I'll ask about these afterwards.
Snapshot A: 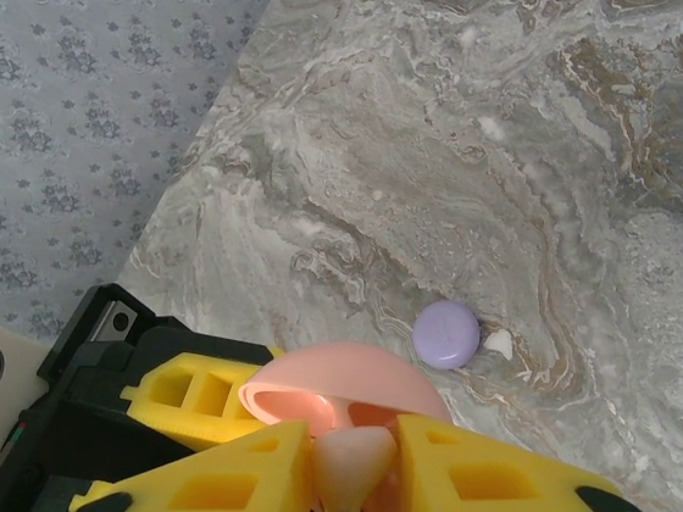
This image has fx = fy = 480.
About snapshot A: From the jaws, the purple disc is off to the right as seen in the photo.
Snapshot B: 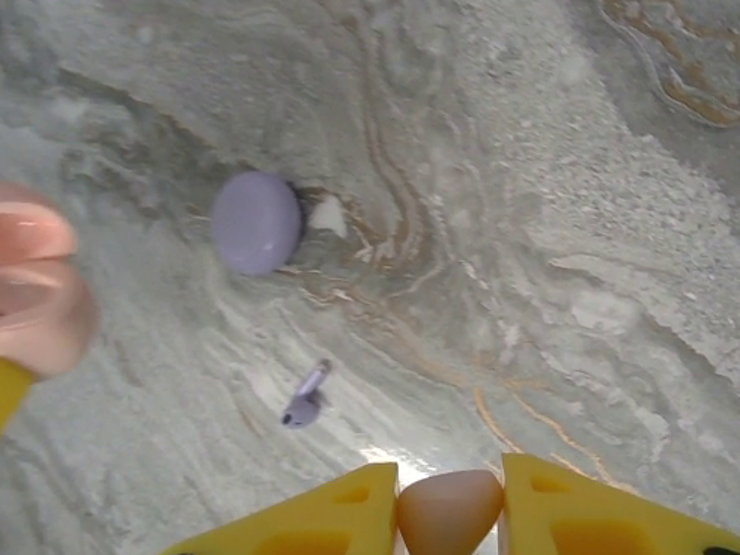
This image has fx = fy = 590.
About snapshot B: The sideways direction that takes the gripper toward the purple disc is left.
